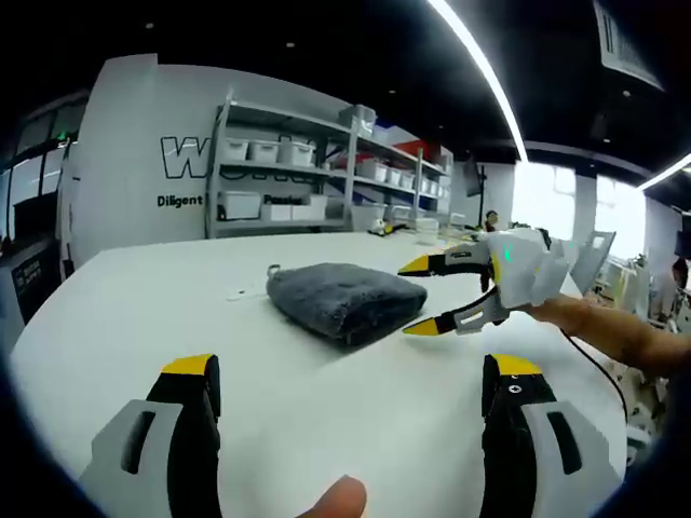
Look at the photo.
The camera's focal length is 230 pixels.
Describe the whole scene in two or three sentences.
A folded dark grey cloth lies on a white table, with yellow-tipped gripper jaws at the bottom of the view and a second, similar gripper reaching in from the right. Behind the table are metal shelves holding white bins against a white wall with lettering. The room has a dark ceiling with bright strip lights and windows on the right.

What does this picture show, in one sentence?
It shows a wide-angle view of a dark, folded cloth on a white table, with a handheld gripper beside it and storage shelves in the background.

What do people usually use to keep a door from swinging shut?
A doorstop

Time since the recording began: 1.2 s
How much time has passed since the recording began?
1.2 seconds have passed since the recording began.

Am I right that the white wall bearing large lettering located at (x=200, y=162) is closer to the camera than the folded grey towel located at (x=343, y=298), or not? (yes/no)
no

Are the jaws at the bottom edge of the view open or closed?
Wide open

